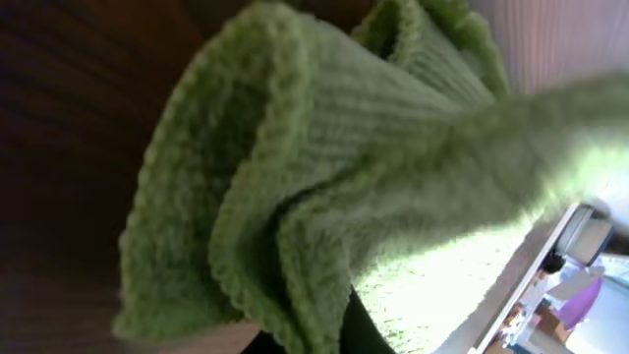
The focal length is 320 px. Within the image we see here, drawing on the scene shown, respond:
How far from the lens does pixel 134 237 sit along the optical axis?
5.8cm

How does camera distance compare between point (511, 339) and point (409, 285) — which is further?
point (511, 339)

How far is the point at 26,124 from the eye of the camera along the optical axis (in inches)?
1.69

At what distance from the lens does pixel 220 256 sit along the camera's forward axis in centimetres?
6.5

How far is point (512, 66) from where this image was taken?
0.147 metres

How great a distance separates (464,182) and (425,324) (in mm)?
77

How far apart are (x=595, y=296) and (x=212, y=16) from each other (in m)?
1.888

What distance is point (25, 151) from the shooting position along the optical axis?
4.4cm

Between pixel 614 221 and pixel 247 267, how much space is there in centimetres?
144.2

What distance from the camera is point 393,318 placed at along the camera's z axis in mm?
117

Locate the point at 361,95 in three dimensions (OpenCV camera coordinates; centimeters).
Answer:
(0.9, -1.6, 6.1)

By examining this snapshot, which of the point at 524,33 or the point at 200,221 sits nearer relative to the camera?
the point at 200,221

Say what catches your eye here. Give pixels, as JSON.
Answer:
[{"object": "cloth", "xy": [324, 168]}]

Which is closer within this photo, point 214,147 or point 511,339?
point 214,147

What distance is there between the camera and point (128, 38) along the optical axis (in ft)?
0.151

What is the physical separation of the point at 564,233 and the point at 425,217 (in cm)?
130.5

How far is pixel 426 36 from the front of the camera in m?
0.079

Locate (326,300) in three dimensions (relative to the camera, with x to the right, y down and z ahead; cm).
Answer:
(0.2, 2.6, 6.7)
